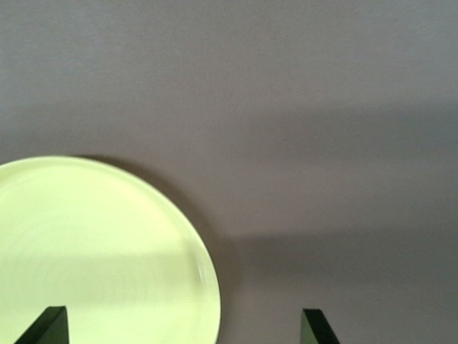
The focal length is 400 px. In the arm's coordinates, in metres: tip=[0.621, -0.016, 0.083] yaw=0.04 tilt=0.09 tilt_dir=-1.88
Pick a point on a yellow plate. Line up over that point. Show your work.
Yellow plate: at (41, 233)
Where the gripper would land: (199, 251)
Offset right in the image ≈ -0.099 m
Offset up in the image ≈ 0.007 m
Image right, in the arm's axes = (cos(yaw), sin(yaw)) = (cos(0.04), sin(0.04)) = (0.999, 0.040)
Image up, in the arm's axes = (-sin(yaw), cos(yaw)) = (-0.040, 0.999)
Move = offset right × image right + offset up × image up = -0.099 × (0.999, 0.040) + 0.007 × (-0.040, 0.999) = (-0.099, 0.003) m
New position = tip + move = (0.621, -0.016) + (-0.099, 0.003) = (0.522, -0.013) m
Distance to move = √((-0.099)² + 0.003²) = 0.099 m
Already lined up (within 0.02 m)? 0.099 ≥ 0.02, so no
